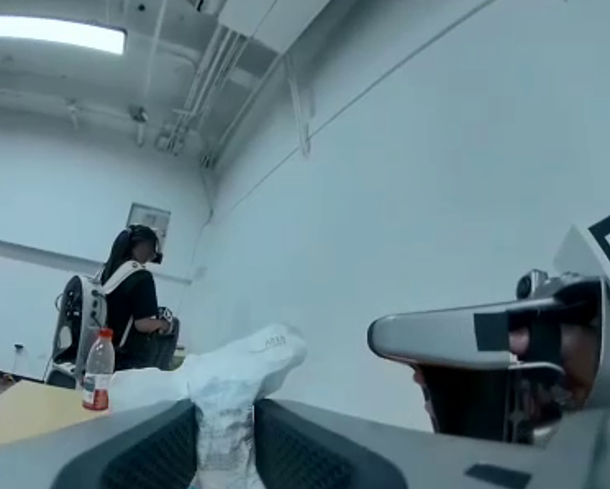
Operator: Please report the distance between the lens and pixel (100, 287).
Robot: 83.7 centimetres
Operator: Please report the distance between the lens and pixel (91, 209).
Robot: 201.3 centimetres
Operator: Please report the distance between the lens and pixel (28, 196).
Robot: 156.3 centimetres
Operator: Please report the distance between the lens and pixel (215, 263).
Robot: 226.9 centimetres
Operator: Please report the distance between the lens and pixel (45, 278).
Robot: 160.2 centimetres
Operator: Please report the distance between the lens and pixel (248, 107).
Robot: 227.1 centimetres
